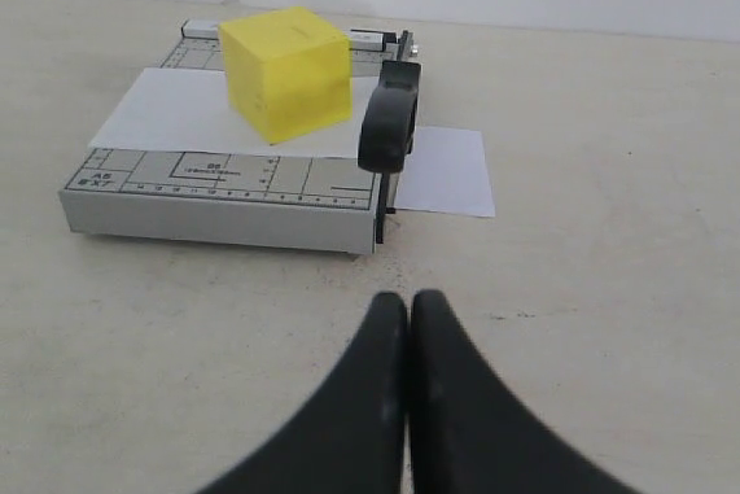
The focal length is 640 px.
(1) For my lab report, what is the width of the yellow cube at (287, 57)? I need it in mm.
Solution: 81 mm.
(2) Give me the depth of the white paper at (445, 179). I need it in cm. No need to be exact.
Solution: 45 cm.
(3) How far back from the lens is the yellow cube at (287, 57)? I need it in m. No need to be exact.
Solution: 0.38 m.
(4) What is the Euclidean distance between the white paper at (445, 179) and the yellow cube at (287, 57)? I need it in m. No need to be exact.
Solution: 0.14 m.
